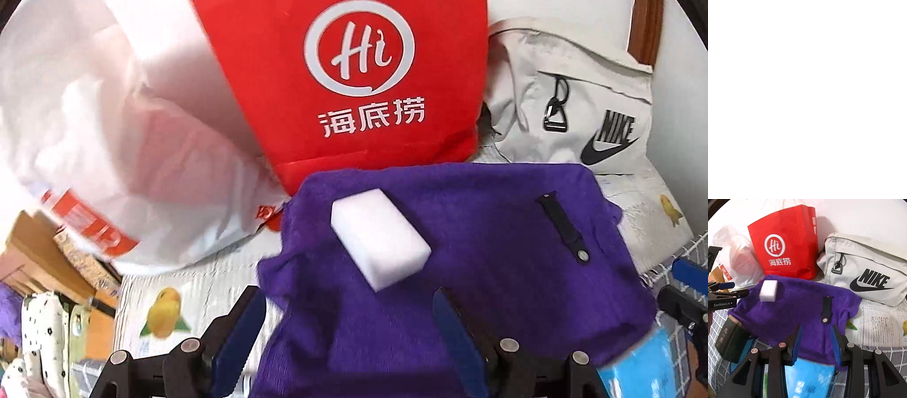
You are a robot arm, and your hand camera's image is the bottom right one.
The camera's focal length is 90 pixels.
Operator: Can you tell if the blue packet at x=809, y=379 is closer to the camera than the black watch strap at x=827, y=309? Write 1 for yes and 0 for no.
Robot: 1
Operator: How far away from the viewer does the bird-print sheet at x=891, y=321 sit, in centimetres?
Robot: 19.1cm
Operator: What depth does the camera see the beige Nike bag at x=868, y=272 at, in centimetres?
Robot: 20.8cm
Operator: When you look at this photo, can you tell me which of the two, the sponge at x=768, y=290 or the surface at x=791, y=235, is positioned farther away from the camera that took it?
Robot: the sponge at x=768, y=290
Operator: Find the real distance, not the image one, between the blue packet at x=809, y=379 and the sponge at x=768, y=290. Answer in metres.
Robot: 0.273m
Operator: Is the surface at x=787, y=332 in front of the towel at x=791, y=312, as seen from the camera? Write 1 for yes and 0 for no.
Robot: 1
